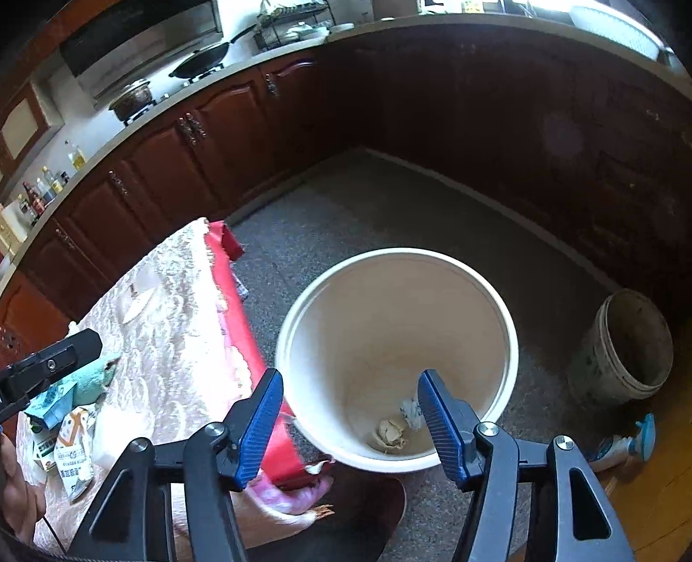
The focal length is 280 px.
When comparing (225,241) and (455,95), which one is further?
(455,95)

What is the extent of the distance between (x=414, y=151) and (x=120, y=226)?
1.483 metres

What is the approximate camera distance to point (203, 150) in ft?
3.552

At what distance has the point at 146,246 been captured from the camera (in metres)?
1.139

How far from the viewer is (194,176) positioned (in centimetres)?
112.8

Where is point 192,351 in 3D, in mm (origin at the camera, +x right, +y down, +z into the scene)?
(-134, 59, 208)

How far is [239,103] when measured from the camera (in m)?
1.047

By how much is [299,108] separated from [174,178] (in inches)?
28.15

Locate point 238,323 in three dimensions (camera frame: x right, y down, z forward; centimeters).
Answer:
(-11.6, 4.4, 28.0)

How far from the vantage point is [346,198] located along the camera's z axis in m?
1.312

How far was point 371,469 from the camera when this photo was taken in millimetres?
202

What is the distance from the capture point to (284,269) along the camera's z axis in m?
1.093

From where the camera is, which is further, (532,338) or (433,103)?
(433,103)

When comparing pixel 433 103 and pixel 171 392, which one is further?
pixel 433 103

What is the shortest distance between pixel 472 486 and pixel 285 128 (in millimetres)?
1521

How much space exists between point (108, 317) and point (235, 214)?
3.779 feet

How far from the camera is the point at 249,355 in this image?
246mm

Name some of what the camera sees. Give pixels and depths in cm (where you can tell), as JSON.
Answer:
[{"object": "dirty smaller bucket", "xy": [624, 350]}, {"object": "spray bottle", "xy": [624, 444]}, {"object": "white bucket", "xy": [513, 341], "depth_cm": 25.0}]
